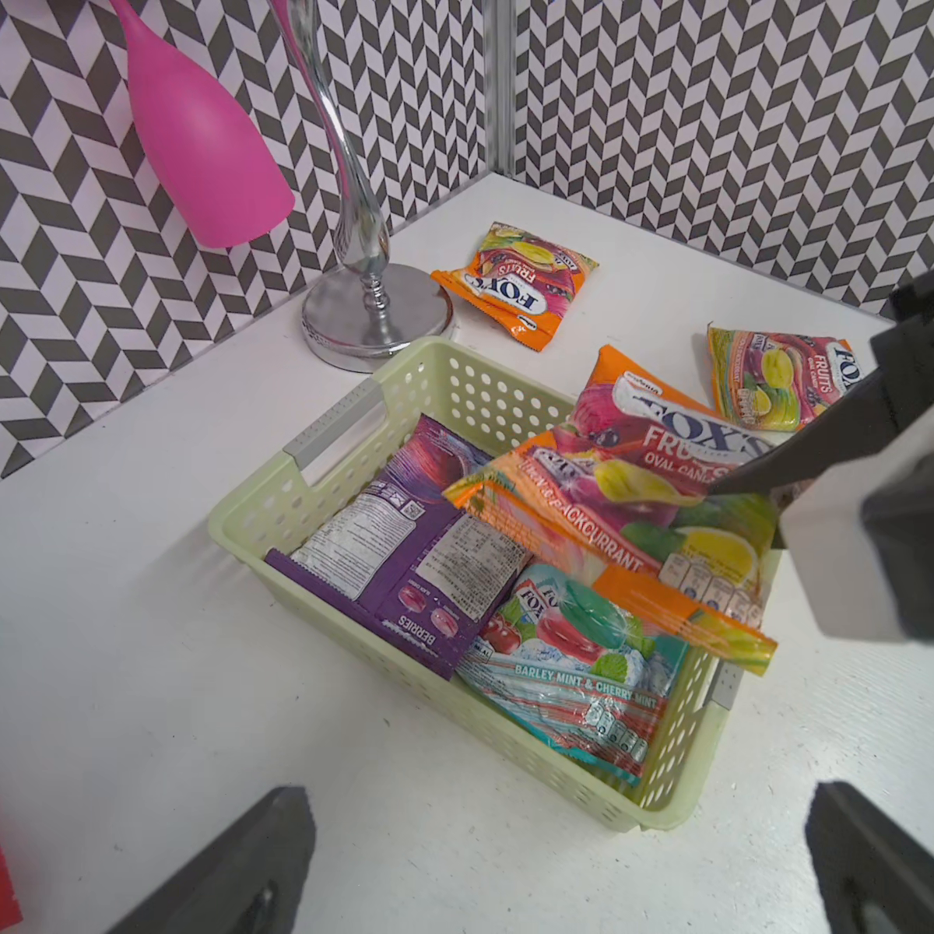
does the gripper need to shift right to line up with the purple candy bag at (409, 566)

no

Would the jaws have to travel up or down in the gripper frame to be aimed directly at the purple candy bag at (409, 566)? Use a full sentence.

In the gripper's frame, the vertical direction toward the purple candy bag at (409, 566) is down.

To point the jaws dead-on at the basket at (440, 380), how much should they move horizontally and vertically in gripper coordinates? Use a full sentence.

The alignment correction needed for the basket at (440, 380) in the gripper frame is 0.073 metres to the left and 0.033 metres down.

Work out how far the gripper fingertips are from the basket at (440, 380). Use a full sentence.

The Euclidean distance from the gripper fingertips to the basket is 0.383 metres.

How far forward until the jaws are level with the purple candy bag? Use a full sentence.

Ignoring sideways offset, the purple candy bag is ahead of the fingertips along the approach axis by 0.224 metres.

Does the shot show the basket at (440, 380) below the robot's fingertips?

No.

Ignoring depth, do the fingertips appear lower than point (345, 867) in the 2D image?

No.

